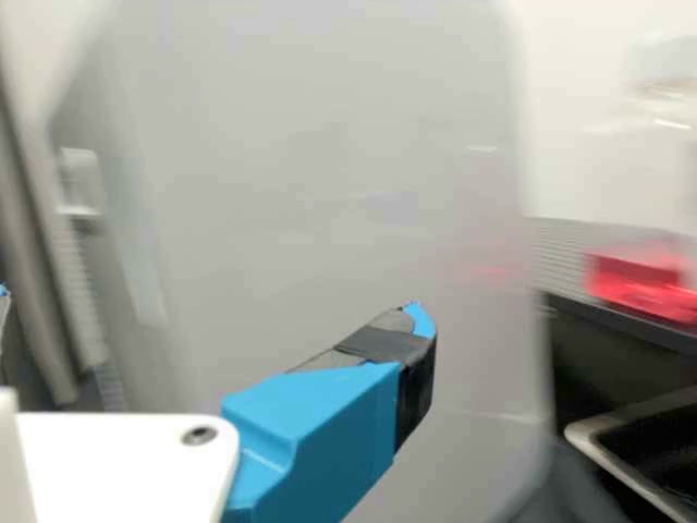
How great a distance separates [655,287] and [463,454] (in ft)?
0.49

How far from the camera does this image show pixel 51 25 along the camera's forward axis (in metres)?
0.99

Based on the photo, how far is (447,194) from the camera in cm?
27.6

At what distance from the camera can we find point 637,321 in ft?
0.93

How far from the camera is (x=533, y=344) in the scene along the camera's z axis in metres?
0.34

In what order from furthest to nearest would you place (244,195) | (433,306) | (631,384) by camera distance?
(631,384) > (433,306) > (244,195)

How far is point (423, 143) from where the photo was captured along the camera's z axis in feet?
0.86

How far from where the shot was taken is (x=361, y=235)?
245mm

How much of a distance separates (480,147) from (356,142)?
0.302 ft

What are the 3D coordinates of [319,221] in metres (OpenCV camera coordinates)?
(-0.013, -0.020, 0.234)

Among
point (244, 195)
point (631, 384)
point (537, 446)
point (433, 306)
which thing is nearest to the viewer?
point (244, 195)

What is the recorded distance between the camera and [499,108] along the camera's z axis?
302 millimetres

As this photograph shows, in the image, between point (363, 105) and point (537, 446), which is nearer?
point (363, 105)

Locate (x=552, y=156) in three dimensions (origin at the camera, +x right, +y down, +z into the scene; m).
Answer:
(0.273, -0.141, 0.651)

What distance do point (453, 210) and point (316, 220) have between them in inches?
3.56

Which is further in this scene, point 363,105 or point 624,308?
point 624,308

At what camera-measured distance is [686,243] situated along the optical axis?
0.27 meters

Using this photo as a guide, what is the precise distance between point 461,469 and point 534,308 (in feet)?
0.38

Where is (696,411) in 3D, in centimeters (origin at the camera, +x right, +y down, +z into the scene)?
(26.5, 11.2, 37.4)

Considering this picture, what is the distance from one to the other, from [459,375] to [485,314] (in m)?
0.04

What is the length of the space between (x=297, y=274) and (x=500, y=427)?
7.32 inches

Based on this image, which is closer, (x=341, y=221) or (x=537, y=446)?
(x=341, y=221)

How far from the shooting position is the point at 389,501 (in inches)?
10.41
